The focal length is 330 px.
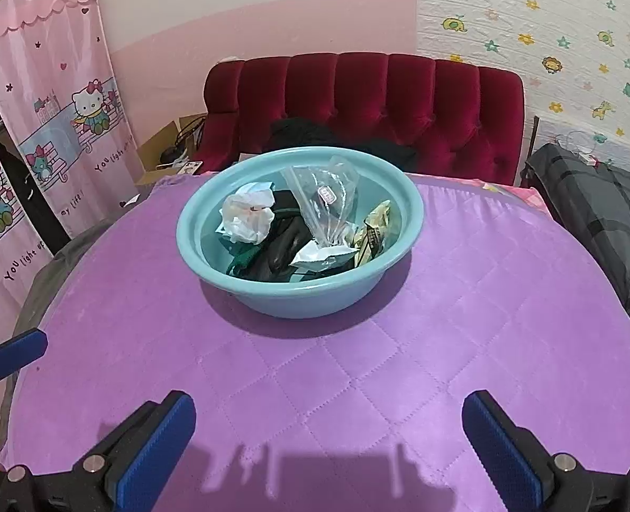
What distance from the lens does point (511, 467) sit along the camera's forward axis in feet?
0.21

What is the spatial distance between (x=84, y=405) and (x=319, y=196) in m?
0.37

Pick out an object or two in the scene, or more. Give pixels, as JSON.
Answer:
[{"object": "top clear bag", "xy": [324, 202]}]

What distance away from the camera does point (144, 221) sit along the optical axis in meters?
0.51

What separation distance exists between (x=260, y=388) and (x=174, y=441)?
0.718 feet

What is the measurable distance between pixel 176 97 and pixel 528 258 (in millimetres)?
1552

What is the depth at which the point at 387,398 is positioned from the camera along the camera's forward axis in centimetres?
27.0

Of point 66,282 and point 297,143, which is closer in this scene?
point 66,282

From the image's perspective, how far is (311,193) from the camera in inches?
14.38

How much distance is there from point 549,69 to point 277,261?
4.527 ft

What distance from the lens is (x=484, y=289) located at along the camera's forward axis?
0.34 metres

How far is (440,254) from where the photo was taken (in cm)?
39.7

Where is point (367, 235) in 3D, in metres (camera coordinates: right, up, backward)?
(0.056, 0.023, -0.350)

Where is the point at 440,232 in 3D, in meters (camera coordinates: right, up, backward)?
(0.172, 0.035, -0.426)

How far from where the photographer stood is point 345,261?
0.34 meters

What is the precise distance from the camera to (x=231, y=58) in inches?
46.56

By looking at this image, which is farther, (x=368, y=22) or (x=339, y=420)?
(x=368, y=22)

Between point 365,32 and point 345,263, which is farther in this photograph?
point 365,32
